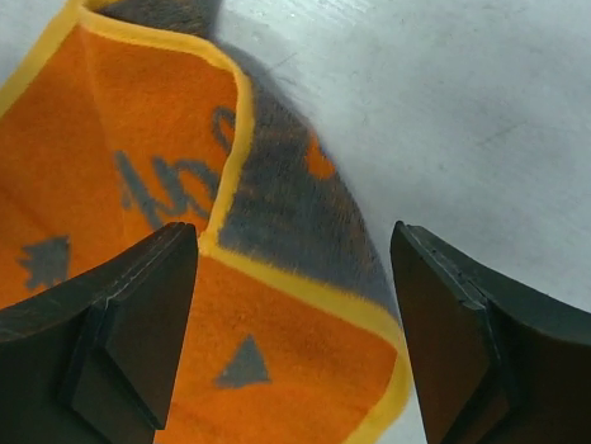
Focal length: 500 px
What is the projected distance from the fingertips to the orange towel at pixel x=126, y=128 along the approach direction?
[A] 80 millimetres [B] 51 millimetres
B
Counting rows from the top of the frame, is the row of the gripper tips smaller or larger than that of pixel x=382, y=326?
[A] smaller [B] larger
A
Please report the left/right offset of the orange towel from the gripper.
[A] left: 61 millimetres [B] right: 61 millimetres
A
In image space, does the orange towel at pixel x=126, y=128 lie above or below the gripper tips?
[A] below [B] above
B
